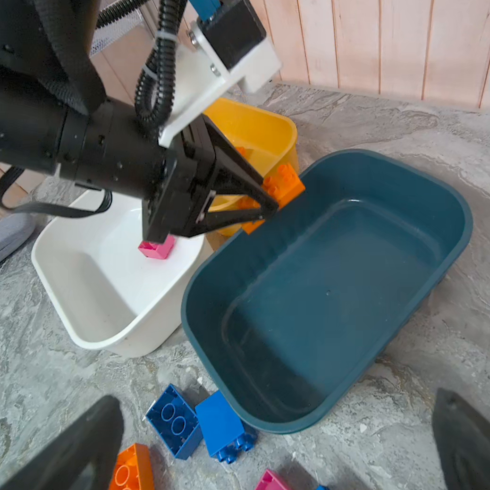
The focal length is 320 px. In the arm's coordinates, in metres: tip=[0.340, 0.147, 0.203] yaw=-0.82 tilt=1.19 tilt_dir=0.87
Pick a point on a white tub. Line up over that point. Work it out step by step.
White tub: pixel (97, 286)
Spot straight below the gripper: (342, 474)
Gap right in the picture ≈ -0.295 m
Gap up in the picture ≈ 0.199 m
Picture right, in the arm's axes = (cos(yaw), sin(yaw)) = (cos(-0.82), sin(-0.82)) = (0.682, -0.731)
Picture up, in the arm's axes = (-sin(yaw), cos(yaw)) = (0.731, 0.682)
Move = gap right × picture right + gap up × picture up = -0.295 × (0.682, -0.731) + 0.199 × (0.731, 0.682) = (-0.056, 0.351) m
New position = tip + move = (0.340, 0.147) + (-0.056, 0.351) = (0.284, 0.498) m
Length of the move = √((-0.056)² + 0.351²) = 0.355 m
Lined up before moving (within 0.02 m)? 0.355 ≥ 0.02, so no
